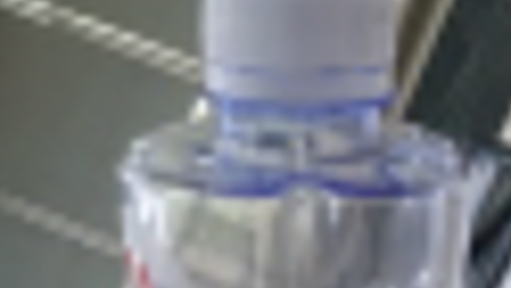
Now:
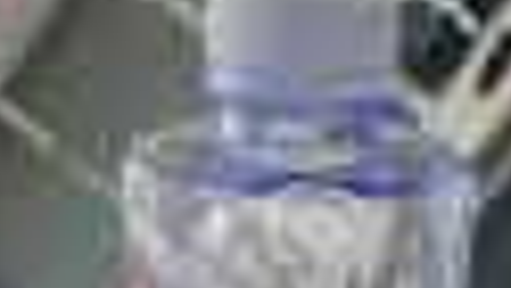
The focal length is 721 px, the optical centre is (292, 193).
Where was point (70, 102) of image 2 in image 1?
out of view
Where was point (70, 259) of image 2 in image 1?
out of view
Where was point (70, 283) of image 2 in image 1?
out of view
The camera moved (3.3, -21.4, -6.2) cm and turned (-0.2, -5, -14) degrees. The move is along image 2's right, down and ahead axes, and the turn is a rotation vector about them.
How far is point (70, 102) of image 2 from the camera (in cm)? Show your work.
Match in image 1: out of view, so can't triangulate
Depth ≈ 539.0 cm
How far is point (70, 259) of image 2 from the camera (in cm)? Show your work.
Match in image 1: out of view, so can't triangulate
Depth ≈ 551.8 cm
